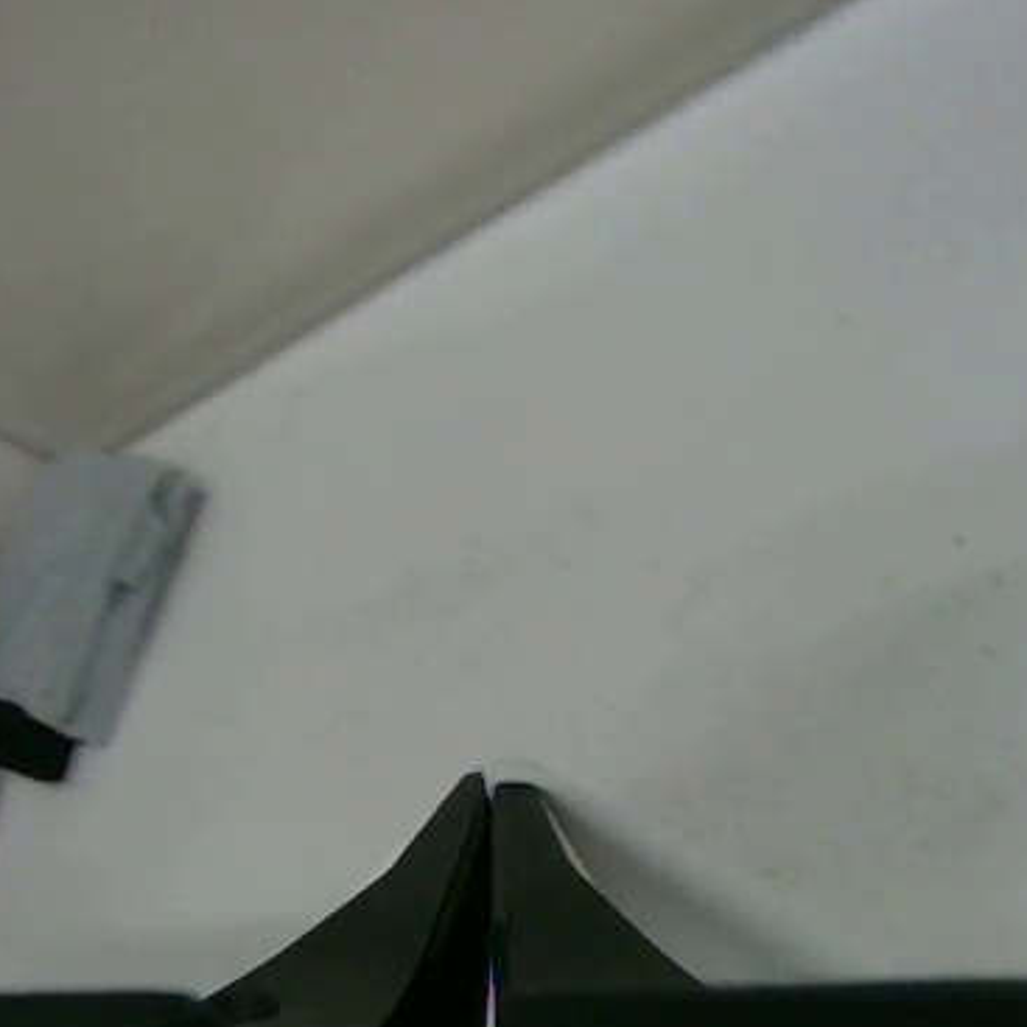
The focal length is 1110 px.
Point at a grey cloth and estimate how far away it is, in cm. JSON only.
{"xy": [93, 558], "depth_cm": 71.3}
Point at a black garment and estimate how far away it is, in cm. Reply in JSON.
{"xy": [26, 748], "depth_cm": 73.4}
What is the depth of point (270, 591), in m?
0.627
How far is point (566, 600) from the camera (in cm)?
46.8
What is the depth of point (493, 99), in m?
0.554
